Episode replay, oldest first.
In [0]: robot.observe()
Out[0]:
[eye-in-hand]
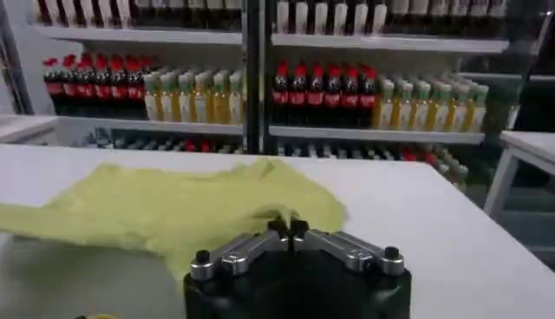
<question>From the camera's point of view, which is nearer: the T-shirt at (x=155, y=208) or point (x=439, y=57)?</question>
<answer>T-shirt at (x=155, y=208)</answer>
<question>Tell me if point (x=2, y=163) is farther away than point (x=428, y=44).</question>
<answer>No</answer>
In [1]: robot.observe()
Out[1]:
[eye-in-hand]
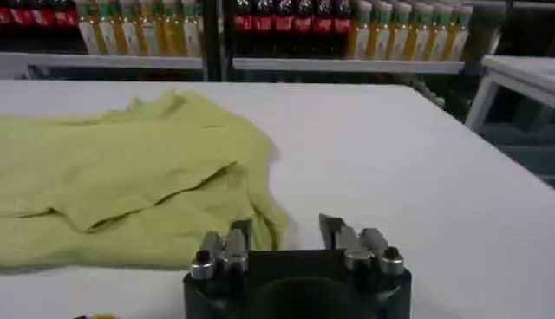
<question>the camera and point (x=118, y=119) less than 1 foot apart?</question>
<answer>No</answer>
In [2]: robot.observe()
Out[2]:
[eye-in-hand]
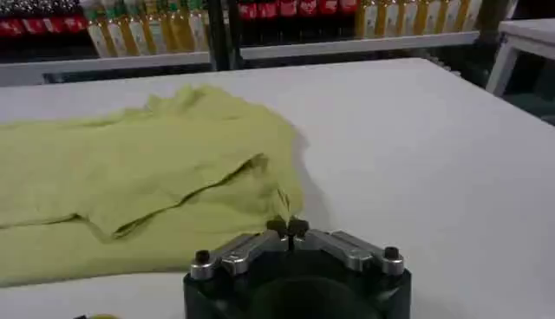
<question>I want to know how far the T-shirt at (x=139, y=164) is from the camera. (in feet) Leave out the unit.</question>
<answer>1</answer>
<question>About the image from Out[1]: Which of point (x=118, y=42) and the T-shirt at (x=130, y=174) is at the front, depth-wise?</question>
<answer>T-shirt at (x=130, y=174)</answer>
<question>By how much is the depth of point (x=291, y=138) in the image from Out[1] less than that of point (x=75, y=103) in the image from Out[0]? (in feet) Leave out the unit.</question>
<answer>3</answer>
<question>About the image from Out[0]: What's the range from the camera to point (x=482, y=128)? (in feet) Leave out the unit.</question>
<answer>4</answer>
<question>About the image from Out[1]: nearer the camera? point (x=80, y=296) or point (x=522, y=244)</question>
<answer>point (x=80, y=296)</answer>
